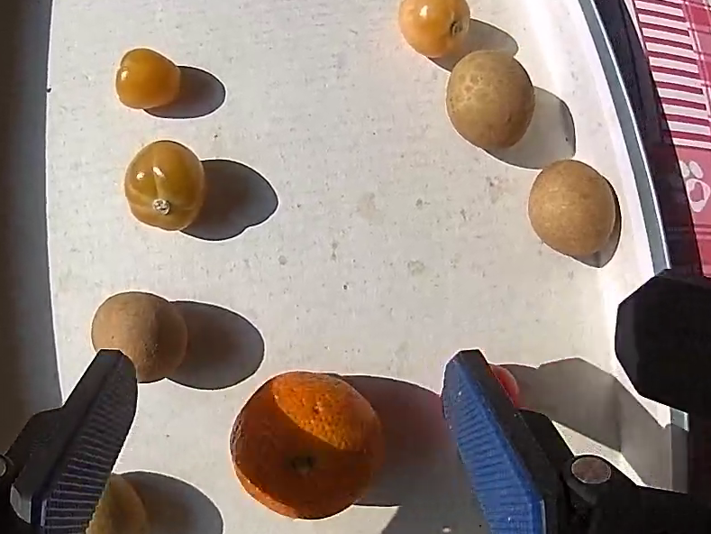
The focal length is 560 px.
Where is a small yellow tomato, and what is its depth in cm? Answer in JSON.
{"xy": [166, 173], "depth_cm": 14.4}
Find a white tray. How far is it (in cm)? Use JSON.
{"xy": [371, 243], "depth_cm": 15.7}
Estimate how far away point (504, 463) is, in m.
0.079
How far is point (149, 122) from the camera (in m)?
0.168
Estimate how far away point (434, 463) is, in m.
0.143
